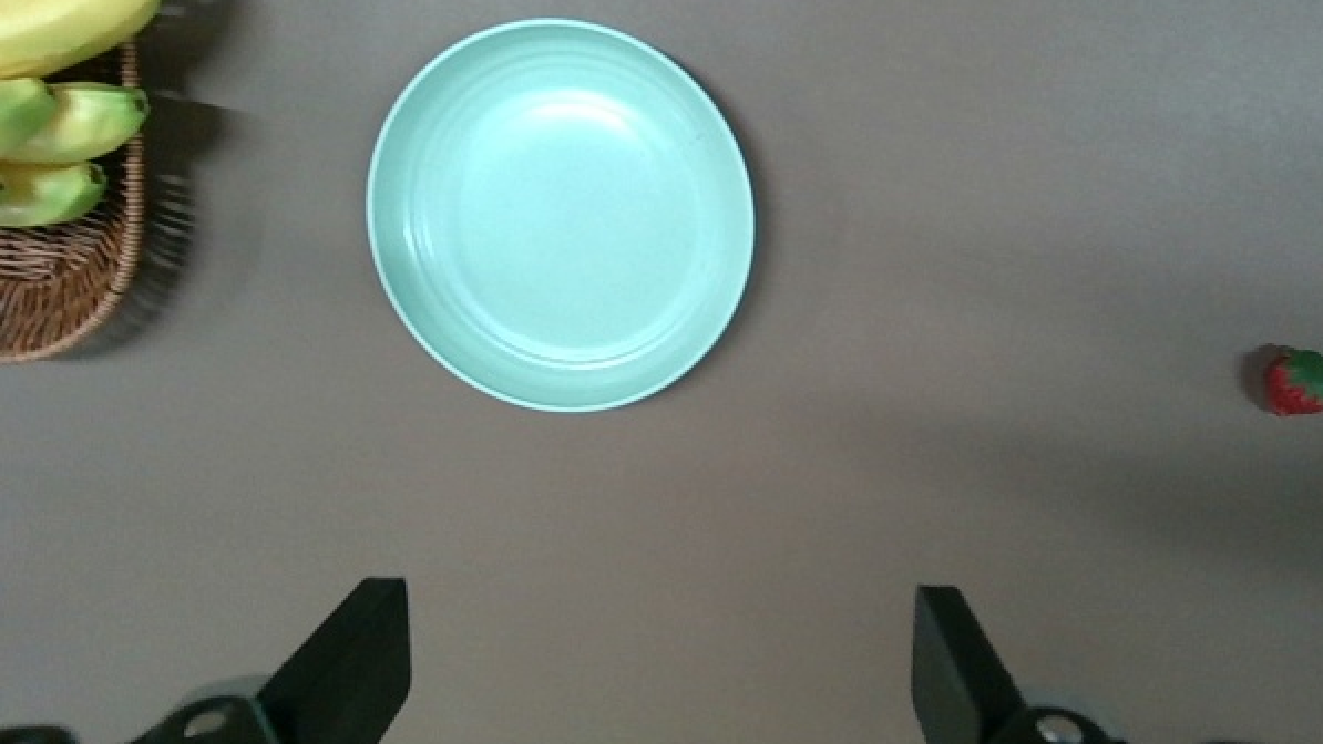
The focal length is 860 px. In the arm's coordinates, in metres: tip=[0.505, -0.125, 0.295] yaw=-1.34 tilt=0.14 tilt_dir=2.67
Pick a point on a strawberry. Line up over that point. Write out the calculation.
Strawberry: pixel (1301, 377)
Where the gripper would land: (749, 314)
Gap right in the picture ~ 0.267 m
Gap up in the picture ~ -0.024 m
Picture right, in the arm's axes = (cos(yaw), sin(yaw)) = (cos(-1.34), sin(-1.34)) = (0.229, -0.973)
Picture up, in the arm's axes = (-sin(yaw), cos(yaw)) = (0.973, 0.229)
Move = gap right * picture right + gap up * picture up = 0.267 * (0.229, -0.973) + (-0.024) * (0.973, 0.229) = (0.038, -0.265) m
Goal = tip + move = (0.505, -0.125) + (0.038, -0.265) = (0.543, -0.390) m
Distance to move = sqrt(0.038**2 + (-0.265)**2) = 0.268 m
Lined up already (within 0.02 m)? 0.268 >= 0.02, so no
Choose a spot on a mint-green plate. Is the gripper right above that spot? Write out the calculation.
Mint-green plate: pixel (559, 209)
Where the gripper would land: (749, 314)
Gap right in the picture ~ -0.100 m
Gap up in the picture ~ 0.057 m
Picture right, in the arm's axes = (cos(yaw), sin(yaw)) = (cos(-1.34), sin(-1.34)) = (0.229, -0.973)
Picture up, in the arm's axes = (-sin(yaw), cos(yaw)) = (0.973, 0.229)
Move = gap right * picture right + gap up * picture up = -0.100 * (0.229, -0.973) + 0.057 * (0.973, 0.229) = (0.033, 0.110) m
Goal = tip + move = (0.505, -0.125) + (0.033, 0.110) = (0.538, -0.015) m
Distance to move = sqrt(0.033**2 + 0.110**2) = 0.115 m
Lined up (within 0.02 m)? 0.115 >= 0.02, so no
